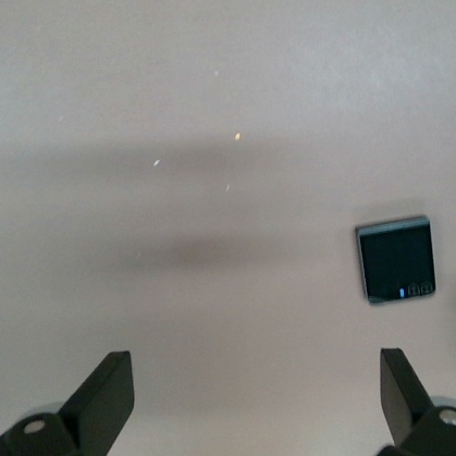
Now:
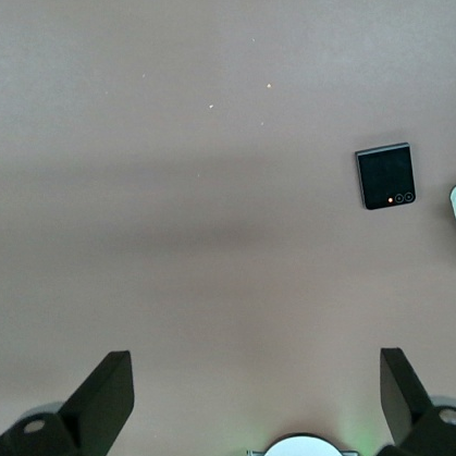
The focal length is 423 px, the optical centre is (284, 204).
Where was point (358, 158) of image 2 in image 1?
[360, 237]
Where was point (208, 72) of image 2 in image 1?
[152, 116]
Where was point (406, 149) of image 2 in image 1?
[426, 228]
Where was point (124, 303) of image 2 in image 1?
hidden
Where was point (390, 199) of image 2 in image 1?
[401, 291]
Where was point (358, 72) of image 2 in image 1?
[361, 120]
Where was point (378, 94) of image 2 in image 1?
[387, 150]
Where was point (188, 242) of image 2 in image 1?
[126, 342]
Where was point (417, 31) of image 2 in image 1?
[442, 66]
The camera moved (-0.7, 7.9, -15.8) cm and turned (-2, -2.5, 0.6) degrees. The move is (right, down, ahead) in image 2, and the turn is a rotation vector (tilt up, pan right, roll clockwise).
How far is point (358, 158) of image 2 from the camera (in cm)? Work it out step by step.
Match in image 1: (360, 237)
Lens distortion: small
Corrected for the turn = (360, 237) rotated by (2, 2.5, -0.6) degrees = (379, 222)
Parallax in y = 222 - 158 = 64 px
Pixels from centre = 222 - 204 = 18 px
Depth = (focal length * move down - pixels from centre * move ahead) / parallax = (423 * 7.9 - 18 * (-15.8)) / 64 = (3341.7 - (-284.4)) / 64 = 3626.1 / 64 = 56.7 cm
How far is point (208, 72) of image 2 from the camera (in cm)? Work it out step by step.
Match in image 1: (152, 116)
Lens distortion: small
Corrected for the turn = (152, 116) rotated by (2, 2.5, -0.6) degrees = (170, 103)
Parallax in x = 170 - 208 = -38 px
Pixels from centre = 170 - 284 = -114 px
Depth = (focal length * move right - pixels from centre * move ahead) / parallax = (423 * (-0.7) - (-114) * (-15.8)) / (-38) = (-296.1 - 1801.2) / (-38) = -2097.3 / (-38) = 55.2 cm
